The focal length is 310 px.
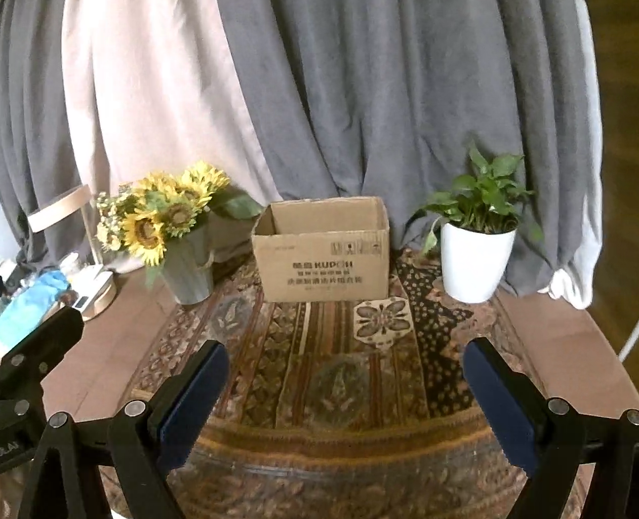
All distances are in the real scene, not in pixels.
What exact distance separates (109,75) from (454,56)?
72.3 centimetres

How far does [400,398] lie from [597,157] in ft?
1.757

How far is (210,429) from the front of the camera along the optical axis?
14.53 inches

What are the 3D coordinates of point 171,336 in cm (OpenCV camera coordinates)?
(-28.6, 14.8, 53.9)

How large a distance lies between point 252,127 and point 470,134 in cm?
45.8

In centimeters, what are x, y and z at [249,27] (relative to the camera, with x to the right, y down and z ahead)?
(-13.9, -42.5, 44.8)

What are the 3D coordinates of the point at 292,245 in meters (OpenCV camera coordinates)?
(-0.046, -0.023, 0.522)

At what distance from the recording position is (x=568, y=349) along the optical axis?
0.388m

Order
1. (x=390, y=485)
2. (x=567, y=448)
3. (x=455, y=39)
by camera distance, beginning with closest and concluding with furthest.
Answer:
(x=567, y=448), (x=390, y=485), (x=455, y=39)

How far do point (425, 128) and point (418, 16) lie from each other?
0.239 meters

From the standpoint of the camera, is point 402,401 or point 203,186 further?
point 203,186

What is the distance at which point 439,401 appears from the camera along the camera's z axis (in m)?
0.373

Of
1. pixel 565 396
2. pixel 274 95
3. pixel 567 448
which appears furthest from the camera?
pixel 274 95

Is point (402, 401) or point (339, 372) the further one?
point (339, 372)

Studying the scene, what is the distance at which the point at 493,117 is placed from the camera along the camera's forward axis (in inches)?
16.92

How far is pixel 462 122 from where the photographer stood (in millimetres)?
476

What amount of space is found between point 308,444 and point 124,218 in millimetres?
464

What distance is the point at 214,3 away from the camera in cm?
46.7

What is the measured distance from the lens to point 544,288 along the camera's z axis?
51.2 centimetres

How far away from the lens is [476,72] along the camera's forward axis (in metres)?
0.403

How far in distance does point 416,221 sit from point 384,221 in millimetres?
161

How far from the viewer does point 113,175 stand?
637mm

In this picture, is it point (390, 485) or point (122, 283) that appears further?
point (122, 283)
